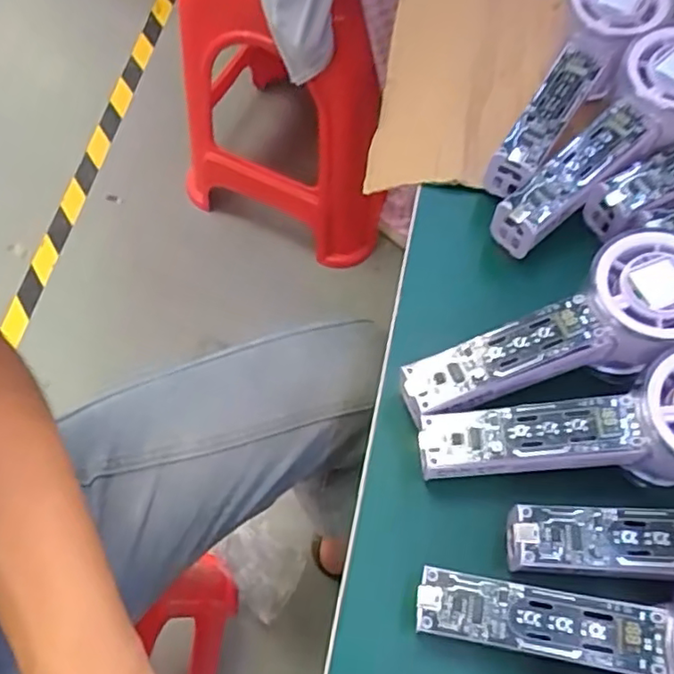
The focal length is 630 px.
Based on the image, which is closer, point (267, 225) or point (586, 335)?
point (586, 335)

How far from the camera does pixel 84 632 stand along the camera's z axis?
0.876ft

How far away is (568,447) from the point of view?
272 mm

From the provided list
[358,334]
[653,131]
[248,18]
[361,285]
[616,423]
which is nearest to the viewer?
[616,423]

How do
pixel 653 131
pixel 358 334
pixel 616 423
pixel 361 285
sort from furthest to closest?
pixel 361 285 > pixel 358 334 > pixel 653 131 > pixel 616 423

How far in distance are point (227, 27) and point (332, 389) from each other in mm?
678

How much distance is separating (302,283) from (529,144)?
100.9cm

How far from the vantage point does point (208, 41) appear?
3.350ft

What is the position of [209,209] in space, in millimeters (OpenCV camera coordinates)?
(-277, -274, 1378)

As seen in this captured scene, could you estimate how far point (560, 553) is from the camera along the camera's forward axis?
0.853 feet

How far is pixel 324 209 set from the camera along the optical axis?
1.157 m

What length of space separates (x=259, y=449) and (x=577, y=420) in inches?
11.35

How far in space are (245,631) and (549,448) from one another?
31.54 inches

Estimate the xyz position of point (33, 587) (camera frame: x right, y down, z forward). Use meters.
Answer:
(-0.134, 0.111, 0.269)

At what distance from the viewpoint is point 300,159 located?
4.723 ft

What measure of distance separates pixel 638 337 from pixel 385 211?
3.168 feet

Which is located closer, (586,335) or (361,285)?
(586,335)

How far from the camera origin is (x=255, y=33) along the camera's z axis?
93.4cm

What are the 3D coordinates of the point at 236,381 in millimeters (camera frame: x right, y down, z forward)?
(-84, 37, 524)

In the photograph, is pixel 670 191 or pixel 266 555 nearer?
pixel 670 191

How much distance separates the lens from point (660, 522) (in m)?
0.260

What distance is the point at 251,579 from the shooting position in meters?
0.966

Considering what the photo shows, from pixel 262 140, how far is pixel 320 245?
405 millimetres
